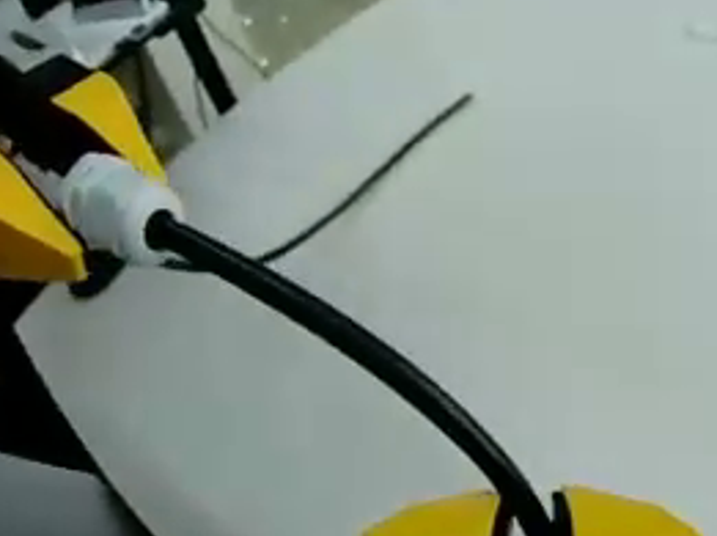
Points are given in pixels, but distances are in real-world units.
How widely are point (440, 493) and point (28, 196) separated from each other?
0.213 m

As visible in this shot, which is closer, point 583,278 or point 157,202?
point 157,202

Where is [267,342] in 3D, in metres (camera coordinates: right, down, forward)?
(-0.059, 0.048, 0.371)

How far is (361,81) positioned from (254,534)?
1.504 feet

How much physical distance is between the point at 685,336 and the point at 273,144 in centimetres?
41.7

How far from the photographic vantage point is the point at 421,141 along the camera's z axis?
467 millimetres

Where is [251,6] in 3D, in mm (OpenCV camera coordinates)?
(-851, -1817, 3849)

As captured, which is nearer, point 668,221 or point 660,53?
point 668,221

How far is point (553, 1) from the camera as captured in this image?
0.590 metres

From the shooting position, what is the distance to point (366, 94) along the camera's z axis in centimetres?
56.3

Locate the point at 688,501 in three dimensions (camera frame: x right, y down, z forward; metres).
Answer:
(0.133, 0.105, 0.206)

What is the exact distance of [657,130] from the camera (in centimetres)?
37.3

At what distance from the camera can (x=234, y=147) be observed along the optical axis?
58.2 centimetres

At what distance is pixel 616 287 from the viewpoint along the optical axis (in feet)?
0.979

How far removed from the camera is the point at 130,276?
19.27 inches

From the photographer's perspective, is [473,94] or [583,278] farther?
[473,94]

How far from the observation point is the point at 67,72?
0.162m

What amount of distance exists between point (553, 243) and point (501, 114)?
0.530 feet

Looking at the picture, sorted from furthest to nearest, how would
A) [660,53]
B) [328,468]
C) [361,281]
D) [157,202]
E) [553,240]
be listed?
[660,53] > [361,281] > [553,240] > [328,468] > [157,202]

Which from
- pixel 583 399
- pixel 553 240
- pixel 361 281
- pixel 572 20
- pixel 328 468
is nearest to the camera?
pixel 583 399

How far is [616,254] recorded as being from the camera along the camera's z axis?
1.028 feet

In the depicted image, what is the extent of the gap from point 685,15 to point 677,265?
0.350 metres

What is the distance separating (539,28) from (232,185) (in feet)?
1.144
